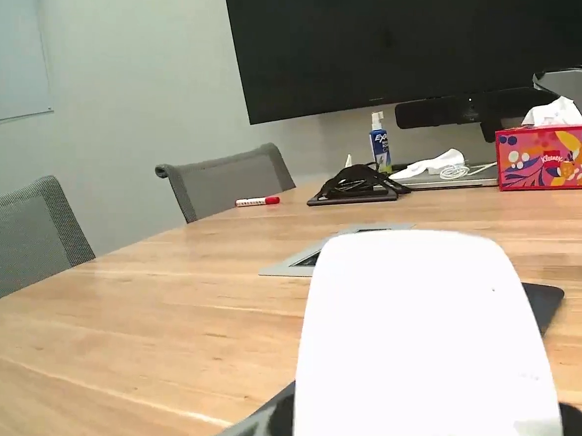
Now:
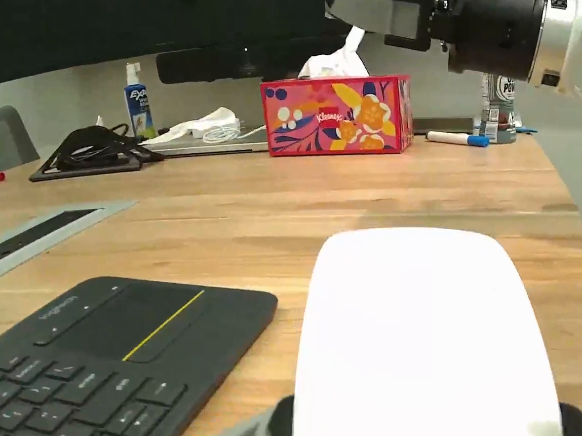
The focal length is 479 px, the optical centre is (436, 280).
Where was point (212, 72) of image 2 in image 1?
[438, 118]
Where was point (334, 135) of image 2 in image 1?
[555, 173]
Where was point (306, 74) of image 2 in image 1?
[530, 122]
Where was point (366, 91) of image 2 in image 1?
out of view
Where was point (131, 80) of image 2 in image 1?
[375, 126]
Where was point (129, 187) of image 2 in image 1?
[396, 213]
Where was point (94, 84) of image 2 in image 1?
[336, 126]
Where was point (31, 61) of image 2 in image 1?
[284, 104]
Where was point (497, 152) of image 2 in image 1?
out of view
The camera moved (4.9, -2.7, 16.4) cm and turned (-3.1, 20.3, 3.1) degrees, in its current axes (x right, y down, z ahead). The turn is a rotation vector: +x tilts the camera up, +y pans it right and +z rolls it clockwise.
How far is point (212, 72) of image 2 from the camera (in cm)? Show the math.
Match in image 1: (438, 118)
Lens distortion: too large to triangulate
Estimated depth ≈ 106.7 cm
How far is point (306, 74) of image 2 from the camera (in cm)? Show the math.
Match in image 1: (530, 122)
Lens distortion: too large to triangulate
Estimated depth ≈ 80.1 cm
